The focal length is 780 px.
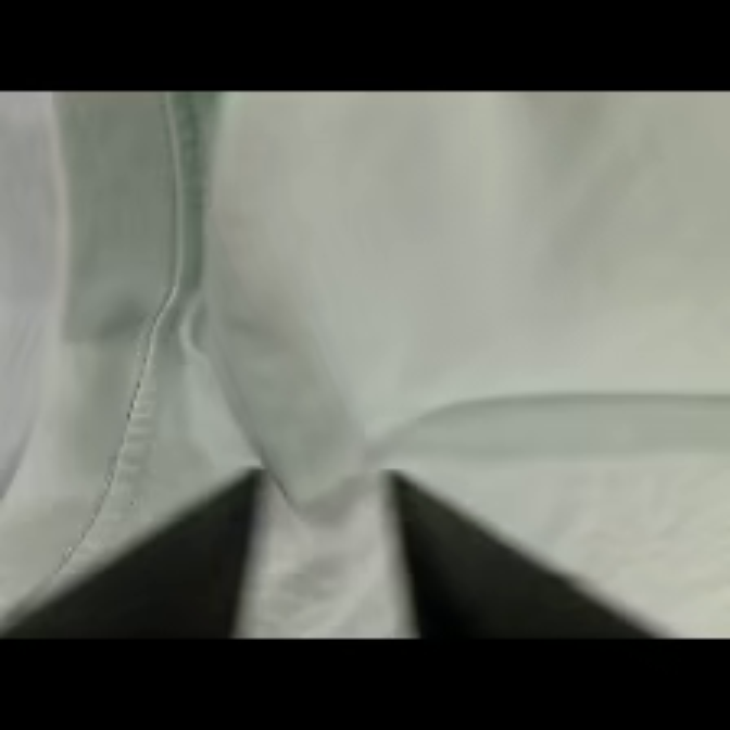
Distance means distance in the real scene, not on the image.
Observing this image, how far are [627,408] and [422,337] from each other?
0.267ft

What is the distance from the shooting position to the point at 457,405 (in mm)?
225

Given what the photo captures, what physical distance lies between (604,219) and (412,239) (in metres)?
0.054

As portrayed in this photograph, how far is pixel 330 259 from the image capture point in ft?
0.613

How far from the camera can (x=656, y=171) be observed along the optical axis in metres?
0.202

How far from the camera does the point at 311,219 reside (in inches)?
7.08

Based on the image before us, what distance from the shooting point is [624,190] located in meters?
0.202

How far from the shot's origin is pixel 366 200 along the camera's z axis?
181mm

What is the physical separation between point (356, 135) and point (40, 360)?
8.8 cm

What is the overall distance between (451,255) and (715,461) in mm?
142

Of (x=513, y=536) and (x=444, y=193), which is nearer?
(x=444, y=193)

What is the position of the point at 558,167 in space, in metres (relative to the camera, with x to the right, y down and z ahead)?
(0.054, -0.052, 0.192)

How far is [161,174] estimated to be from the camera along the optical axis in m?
0.164

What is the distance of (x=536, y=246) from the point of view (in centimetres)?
20.2

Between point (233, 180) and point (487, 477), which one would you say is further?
point (487, 477)

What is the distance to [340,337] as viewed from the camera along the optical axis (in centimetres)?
20.0

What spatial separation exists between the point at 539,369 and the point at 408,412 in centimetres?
4.0

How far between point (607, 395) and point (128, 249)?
150 millimetres

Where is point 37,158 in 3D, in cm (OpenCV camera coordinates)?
(-6.0, -4.3, 15.5)

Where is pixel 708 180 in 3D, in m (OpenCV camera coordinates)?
(0.098, -0.052, 0.208)

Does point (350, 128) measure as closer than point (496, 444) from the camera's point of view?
Yes
